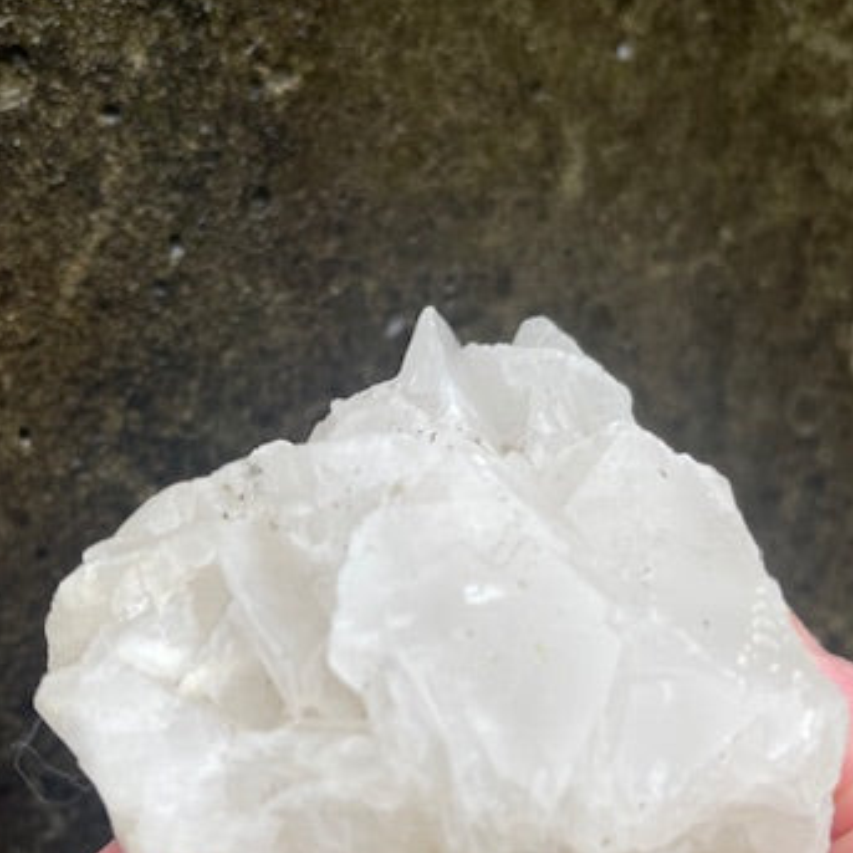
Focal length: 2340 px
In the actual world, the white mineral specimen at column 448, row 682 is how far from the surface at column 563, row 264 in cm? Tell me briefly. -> Around 11.5cm.
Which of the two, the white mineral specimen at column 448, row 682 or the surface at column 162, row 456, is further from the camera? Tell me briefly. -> The surface at column 162, row 456 is the farther one.
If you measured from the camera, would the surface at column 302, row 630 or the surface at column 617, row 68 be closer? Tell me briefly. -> The surface at column 302, row 630, it seems.
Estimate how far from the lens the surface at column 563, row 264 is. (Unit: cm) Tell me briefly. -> 36.0cm from the camera.
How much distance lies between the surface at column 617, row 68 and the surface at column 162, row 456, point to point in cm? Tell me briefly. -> approx 9.0cm
